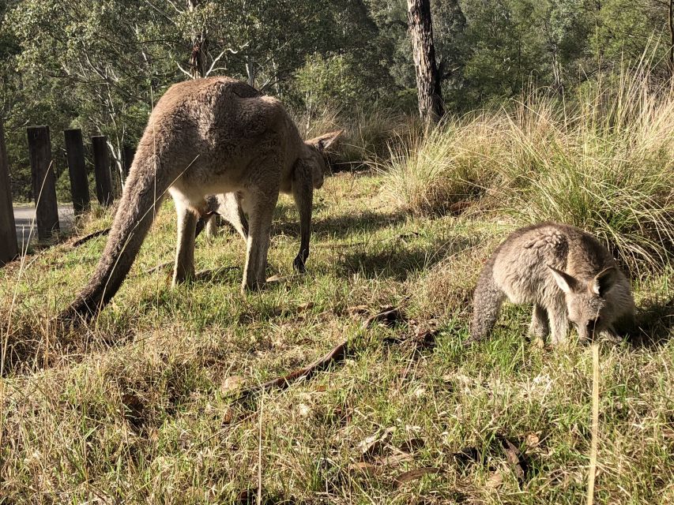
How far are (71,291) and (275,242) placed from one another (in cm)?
221

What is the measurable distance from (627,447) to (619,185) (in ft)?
8.16

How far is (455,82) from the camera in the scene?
139 feet

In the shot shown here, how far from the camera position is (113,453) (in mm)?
2314

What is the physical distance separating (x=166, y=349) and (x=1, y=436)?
3.60ft

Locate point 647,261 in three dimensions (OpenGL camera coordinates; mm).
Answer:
(2151, -63, -3818)

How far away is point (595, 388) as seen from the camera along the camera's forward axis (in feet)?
2.82

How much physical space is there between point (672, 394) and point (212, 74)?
58.8ft

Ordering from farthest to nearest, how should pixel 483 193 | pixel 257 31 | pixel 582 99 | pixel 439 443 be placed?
pixel 257 31 > pixel 483 193 > pixel 582 99 > pixel 439 443

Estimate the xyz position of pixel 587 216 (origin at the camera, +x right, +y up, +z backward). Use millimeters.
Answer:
(1782, 256, -3922)

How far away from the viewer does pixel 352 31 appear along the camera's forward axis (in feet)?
110

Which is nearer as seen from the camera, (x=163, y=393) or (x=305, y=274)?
(x=163, y=393)

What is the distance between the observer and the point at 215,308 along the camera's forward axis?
3855mm

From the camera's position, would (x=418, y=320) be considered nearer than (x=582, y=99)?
Yes

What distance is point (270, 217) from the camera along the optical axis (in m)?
4.50

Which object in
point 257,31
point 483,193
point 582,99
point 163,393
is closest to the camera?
point 163,393

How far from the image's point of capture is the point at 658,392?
7.78ft

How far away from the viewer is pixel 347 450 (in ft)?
7.29

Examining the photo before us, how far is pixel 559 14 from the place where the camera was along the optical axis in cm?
3778

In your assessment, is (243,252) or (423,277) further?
(243,252)

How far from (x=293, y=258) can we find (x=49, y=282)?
7.10 feet

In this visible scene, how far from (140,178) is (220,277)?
1.37m

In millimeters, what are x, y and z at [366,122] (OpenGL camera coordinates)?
(639, 2839, -12039)
